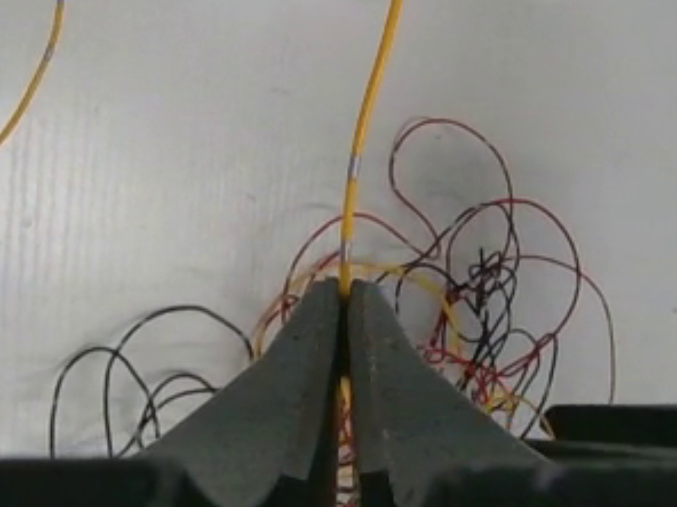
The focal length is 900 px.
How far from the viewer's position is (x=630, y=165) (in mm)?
491

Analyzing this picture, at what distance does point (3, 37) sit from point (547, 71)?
0.863 ft

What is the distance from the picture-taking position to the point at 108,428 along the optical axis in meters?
0.328

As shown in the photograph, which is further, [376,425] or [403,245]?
[403,245]

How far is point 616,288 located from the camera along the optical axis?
49.5 cm

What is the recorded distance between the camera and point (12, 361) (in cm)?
30.5

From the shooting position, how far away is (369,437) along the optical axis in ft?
0.293

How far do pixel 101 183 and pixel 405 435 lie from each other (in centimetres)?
25.1

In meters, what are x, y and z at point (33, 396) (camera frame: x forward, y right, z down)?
(0.311, -0.107, 0.049)

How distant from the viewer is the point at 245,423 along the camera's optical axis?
0.288ft

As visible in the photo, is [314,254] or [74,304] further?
[314,254]

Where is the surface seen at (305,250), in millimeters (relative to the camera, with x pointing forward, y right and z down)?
(369, -16, -1)

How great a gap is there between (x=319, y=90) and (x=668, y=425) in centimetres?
18.4

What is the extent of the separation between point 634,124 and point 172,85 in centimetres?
27.6

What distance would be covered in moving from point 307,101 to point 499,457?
295 mm

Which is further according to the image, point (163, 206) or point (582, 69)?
point (582, 69)

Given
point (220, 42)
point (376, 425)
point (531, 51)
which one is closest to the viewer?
point (376, 425)

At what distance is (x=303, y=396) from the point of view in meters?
0.096

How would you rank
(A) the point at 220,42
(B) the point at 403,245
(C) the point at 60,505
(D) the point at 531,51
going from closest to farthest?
(C) the point at 60,505 < (A) the point at 220,42 < (B) the point at 403,245 < (D) the point at 531,51

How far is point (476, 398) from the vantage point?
43.9 cm

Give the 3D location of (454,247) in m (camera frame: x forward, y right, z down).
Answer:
(0.418, 0.051, -0.002)

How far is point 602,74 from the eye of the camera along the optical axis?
0.468m
